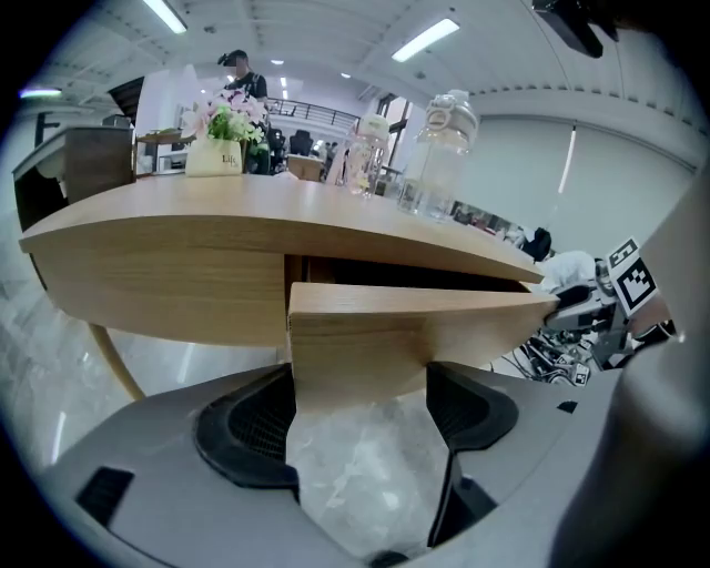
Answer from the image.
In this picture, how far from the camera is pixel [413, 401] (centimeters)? Around 42.5 centimeters.
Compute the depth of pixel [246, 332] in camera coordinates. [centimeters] Roughly 12.4 centimeters from the viewpoint.
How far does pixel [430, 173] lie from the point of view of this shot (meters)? 0.180 meters or so.
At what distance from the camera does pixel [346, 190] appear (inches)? Roughly 13.3 inches.
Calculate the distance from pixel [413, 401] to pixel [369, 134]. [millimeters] 690 millimeters
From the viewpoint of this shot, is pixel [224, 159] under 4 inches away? nope
